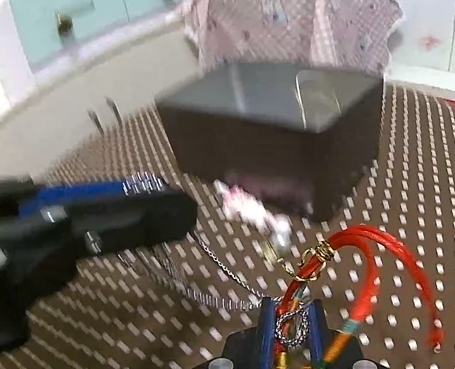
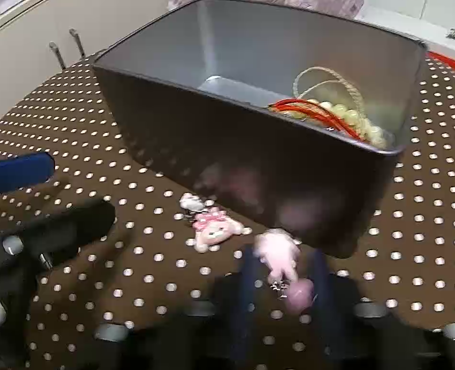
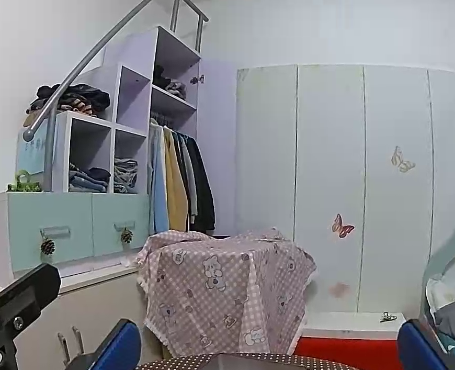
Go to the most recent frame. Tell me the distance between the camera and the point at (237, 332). around 108.7 centimeters
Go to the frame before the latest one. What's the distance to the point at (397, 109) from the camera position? around 13.5 centimeters
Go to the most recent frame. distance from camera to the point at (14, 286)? around 11.1 centimeters
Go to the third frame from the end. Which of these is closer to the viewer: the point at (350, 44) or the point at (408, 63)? the point at (350, 44)
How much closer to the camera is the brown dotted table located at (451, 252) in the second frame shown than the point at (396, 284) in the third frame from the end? 2.7 centimeters
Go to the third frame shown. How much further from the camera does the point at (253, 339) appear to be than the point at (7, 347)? around 92.9 centimeters
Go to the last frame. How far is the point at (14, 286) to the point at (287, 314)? around 142.2 centimeters
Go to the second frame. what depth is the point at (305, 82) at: around 16.7 centimeters
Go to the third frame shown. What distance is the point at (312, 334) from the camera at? around 140.6 centimeters
